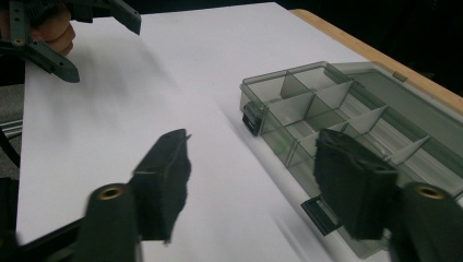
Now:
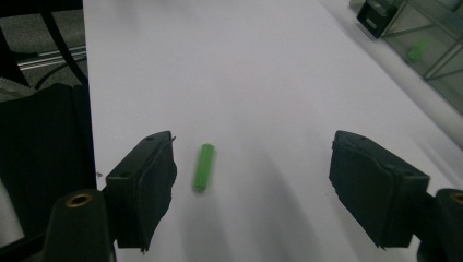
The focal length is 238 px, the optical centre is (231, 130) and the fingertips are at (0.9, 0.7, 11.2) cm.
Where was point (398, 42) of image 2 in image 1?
[271, 137]
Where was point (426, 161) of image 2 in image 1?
[279, 234]
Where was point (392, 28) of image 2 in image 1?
[265, 128]
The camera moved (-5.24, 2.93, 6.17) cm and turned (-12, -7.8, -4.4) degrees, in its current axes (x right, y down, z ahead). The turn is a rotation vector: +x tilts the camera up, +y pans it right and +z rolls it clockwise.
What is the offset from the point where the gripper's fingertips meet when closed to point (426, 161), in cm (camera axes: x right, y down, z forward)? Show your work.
Match in image 1: (279, 234)
Lens distortion: small
Corrected for the turn = (279, 234) rotated by (12, 7.8, 4.4) degrees = (303, 186)
Disparity in x = 303 - 426 = -123 px
Pixels from centre = 303 - 231 = 72 px
Depth = (focal length * move right - pixels from centre * move ahead) / disparity = (238 * (-5.24) - 72 * 6.17) / (-123) = (-1247.12 - 444.24) / (-123) = -1691.36 / (-123) = 13.8 cm
Right of the camera: about 11.5 cm
Down from the camera: about 1.8 cm
From the fingertips = (right, down, depth) - fingertips = (11.5, 1.8, 13.8) - (0.9, 0.7, 11.2) = (10.6, 1.1, 2.6) cm
Between the fingers? no
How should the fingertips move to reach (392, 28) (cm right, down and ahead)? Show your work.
Match in image 1: (265, 128)
Lens distortion: small
Corrected for the turn = (265, 128) rotated by (12, 7.8, 4.4) degrees = (302, 81)
Disparity in x = 302 - 392 = -90 px
Pixels from centre = 302 - 231 = 71 px
Depth = (focal length * move right - pixels from centre * move ahead) / disparity = (238 * (-5.24) - 71 * 6.17) / (-90) = (-1247.12 - 438.07) / (-90) = -1685.19 / (-90) = 18.7 cm
Right of the camera: about 12.8 cm
Down from the camera: about -8.2 cm
From the fingertips = (right, down, depth) - fingertips = (12.8, -8.2, 18.7) - (0.9, 0.7, 11.2) = (11.9, -8.9, 7.5) cm
Between the fingers? no
